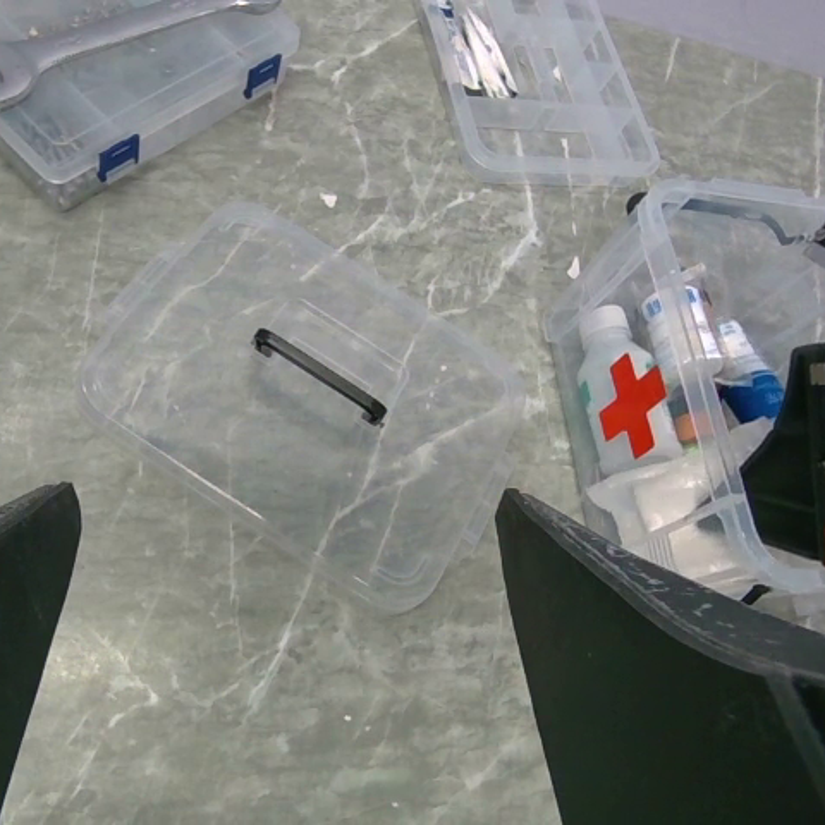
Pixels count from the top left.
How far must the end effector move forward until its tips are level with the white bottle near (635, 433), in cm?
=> About 17.5 centimeters
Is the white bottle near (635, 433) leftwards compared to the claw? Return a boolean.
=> False
